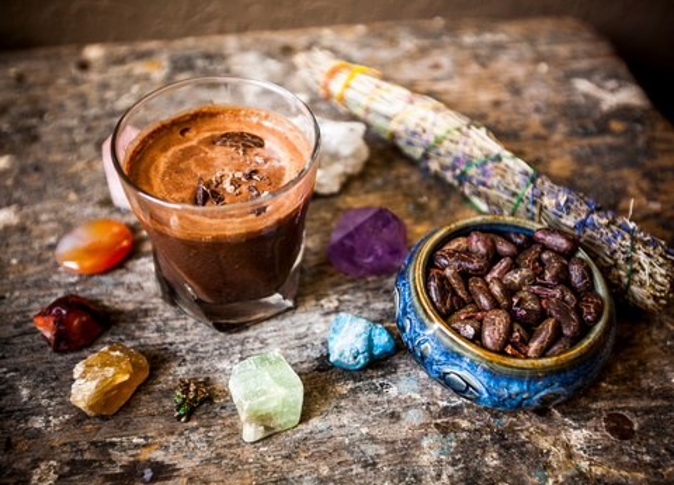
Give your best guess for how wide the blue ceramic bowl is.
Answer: about 0.088 m
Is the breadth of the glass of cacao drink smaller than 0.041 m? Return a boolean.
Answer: false
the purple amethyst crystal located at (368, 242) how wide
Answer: about 0.035 m
